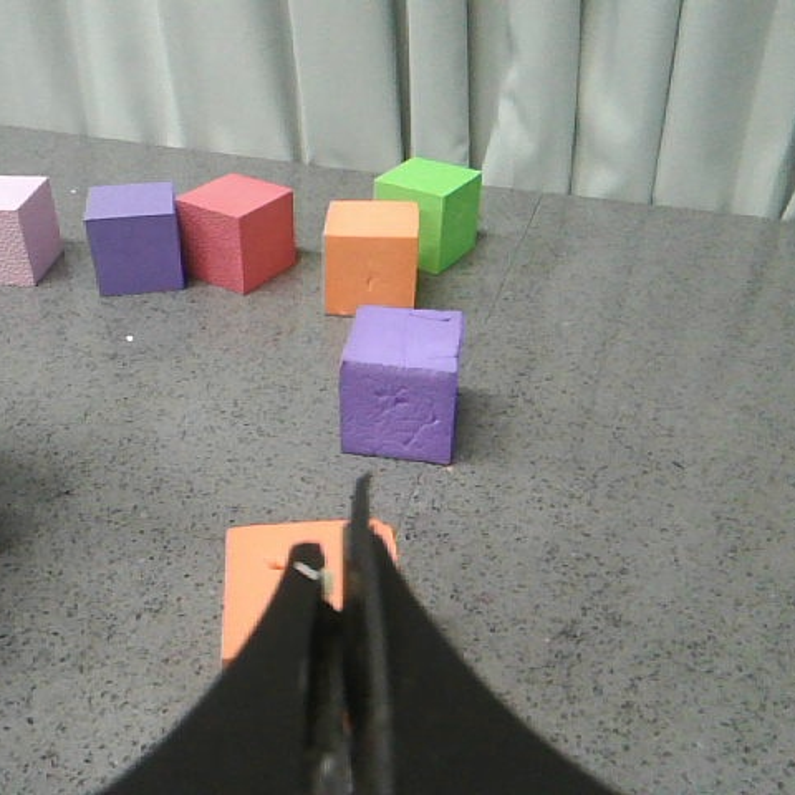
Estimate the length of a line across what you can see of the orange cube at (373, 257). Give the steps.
True size ≈ 6.0 cm
Endpoints: (325, 257), (418, 257)
Apparent size = 418 − 325 = 93 px
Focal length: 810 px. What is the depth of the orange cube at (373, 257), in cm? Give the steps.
Depth = focal length × true size ÷ apparent size = 810 × 6.0 ÷ 93 = 52.3 cm
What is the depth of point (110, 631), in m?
0.345
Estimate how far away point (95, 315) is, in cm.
56.5
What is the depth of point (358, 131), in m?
0.771
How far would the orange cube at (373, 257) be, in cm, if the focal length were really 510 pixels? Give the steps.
Depth = focal length × true size ÷ apparent size = 510 × 6.0 ÷ 93 = 32.9 cm
